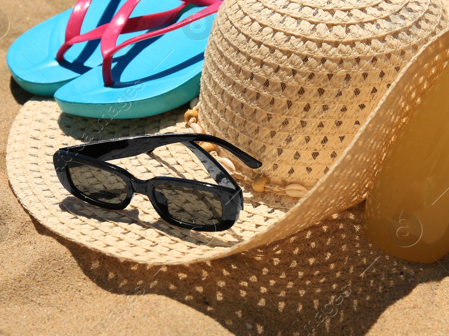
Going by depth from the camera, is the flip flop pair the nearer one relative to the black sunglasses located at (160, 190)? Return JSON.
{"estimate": false}

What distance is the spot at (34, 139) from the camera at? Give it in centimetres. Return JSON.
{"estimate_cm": 57.8}

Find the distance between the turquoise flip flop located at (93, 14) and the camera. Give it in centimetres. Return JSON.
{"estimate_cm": 69.7}

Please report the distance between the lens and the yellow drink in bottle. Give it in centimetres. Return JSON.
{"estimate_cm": 46.7}

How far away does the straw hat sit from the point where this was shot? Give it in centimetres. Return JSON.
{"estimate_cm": 48.1}

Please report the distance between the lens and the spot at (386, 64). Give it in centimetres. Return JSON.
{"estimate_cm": 48.2}

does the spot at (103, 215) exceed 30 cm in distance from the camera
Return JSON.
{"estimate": true}

